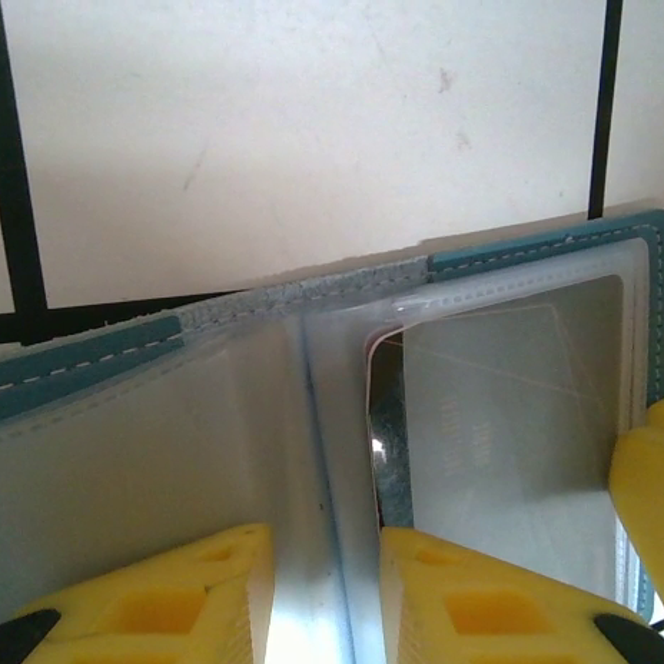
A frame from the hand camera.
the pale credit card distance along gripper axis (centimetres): 2.0
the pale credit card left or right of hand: right
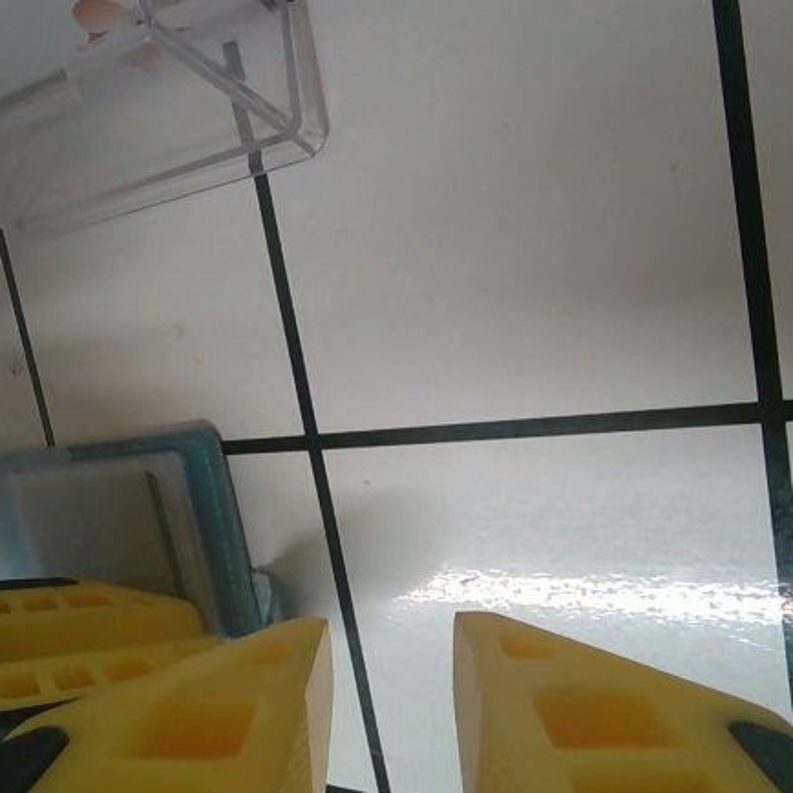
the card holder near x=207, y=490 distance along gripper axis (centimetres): 9.1
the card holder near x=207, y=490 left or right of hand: left
